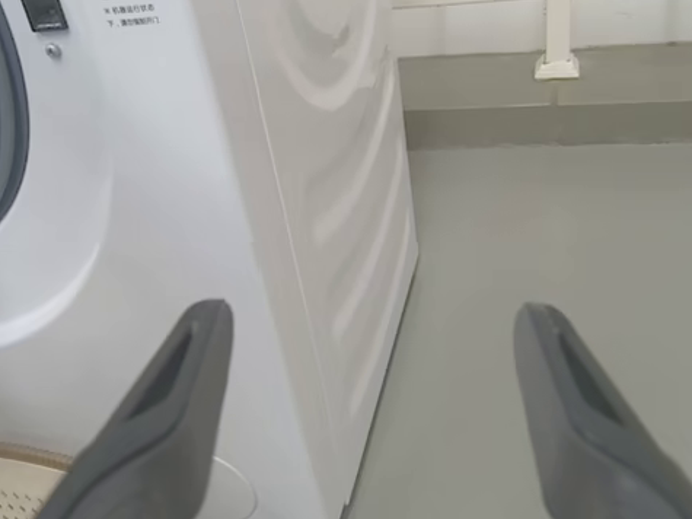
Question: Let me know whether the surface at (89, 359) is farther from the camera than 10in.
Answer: yes

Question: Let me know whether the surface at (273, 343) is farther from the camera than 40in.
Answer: no

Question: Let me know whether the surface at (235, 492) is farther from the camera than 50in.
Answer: no

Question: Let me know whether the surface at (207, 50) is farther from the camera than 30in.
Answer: no

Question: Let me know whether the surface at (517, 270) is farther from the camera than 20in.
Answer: yes

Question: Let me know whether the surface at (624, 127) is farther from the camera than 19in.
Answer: yes

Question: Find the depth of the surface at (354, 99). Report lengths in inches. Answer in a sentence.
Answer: The distance from the camera to the surface at (354, 99) is 23.5in.

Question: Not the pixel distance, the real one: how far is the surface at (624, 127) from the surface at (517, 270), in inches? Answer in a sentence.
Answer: The surface at (624, 127) and the surface at (517, 270) are 14.5in apart.

